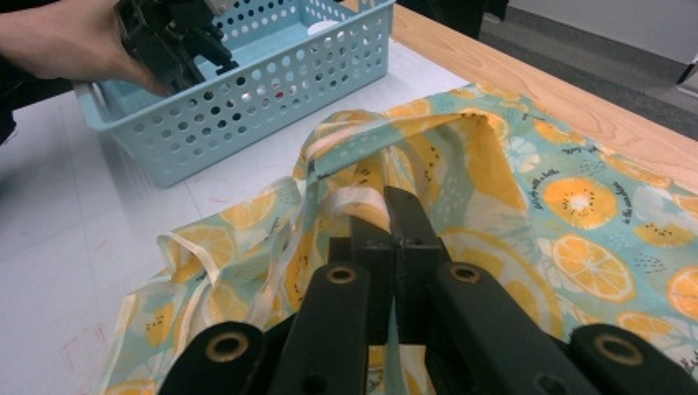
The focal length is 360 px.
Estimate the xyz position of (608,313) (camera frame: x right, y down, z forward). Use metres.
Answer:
(0.158, 0.071, 0.216)

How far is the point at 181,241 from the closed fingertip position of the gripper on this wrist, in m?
0.20

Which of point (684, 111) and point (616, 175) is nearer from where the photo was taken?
point (616, 175)

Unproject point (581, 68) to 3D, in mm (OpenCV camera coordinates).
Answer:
(921, -507, 1400)

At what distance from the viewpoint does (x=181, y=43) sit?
315 mm

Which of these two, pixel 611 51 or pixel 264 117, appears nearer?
pixel 264 117

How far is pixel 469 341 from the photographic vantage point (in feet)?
0.18

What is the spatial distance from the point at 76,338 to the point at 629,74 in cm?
175.2

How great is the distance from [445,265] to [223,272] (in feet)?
0.68

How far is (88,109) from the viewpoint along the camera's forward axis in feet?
0.92

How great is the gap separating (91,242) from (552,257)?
36.1 centimetres

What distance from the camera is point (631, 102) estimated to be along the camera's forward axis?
1.25m

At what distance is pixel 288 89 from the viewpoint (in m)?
0.34

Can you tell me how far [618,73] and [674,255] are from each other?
4.839 ft

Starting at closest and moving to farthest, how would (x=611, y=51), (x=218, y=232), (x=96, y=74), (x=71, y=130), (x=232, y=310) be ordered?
(x=232, y=310), (x=218, y=232), (x=96, y=74), (x=71, y=130), (x=611, y=51)

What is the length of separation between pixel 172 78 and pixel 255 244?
164 mm

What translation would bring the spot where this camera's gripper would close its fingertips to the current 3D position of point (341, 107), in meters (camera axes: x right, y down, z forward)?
(-0.016, -0.100, 0.265)

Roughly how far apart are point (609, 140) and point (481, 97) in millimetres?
123

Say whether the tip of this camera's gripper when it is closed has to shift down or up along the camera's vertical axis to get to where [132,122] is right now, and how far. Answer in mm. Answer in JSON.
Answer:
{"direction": "up", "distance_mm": 63}

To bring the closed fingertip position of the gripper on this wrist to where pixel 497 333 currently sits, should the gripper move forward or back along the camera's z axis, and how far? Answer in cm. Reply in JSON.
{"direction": "back", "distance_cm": 5.8}

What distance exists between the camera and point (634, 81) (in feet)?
4.30

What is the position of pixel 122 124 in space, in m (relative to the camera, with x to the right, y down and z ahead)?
(-0.167, -0.054, 0.263)

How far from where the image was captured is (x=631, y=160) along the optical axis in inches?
12.35

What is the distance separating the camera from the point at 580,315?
8.42 inches

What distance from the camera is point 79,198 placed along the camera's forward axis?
336 millimetres

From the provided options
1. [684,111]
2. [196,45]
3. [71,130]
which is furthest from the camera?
[684,111]

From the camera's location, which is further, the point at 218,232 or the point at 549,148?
the point at 549,148
